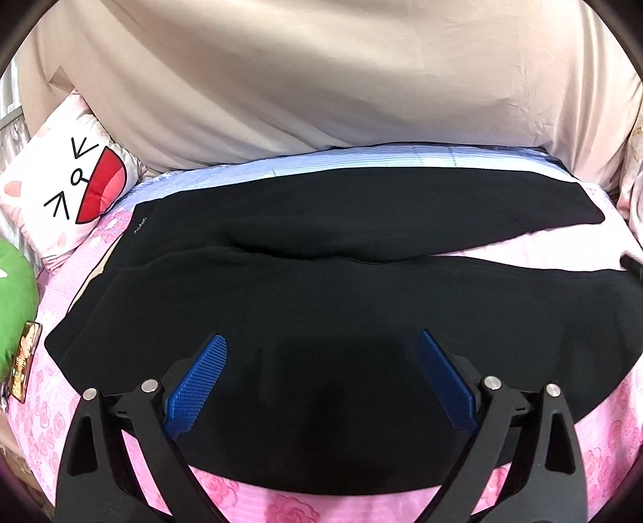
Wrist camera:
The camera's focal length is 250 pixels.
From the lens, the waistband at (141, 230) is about 32.5 centimetres away.
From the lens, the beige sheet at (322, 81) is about 27.8 centimetres away.
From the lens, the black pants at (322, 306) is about 21.1 centimetres away.
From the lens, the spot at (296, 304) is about 21.6 centimetres away.
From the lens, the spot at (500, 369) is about 14.4 centimetres away.
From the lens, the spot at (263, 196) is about 35.4 centimetres away.
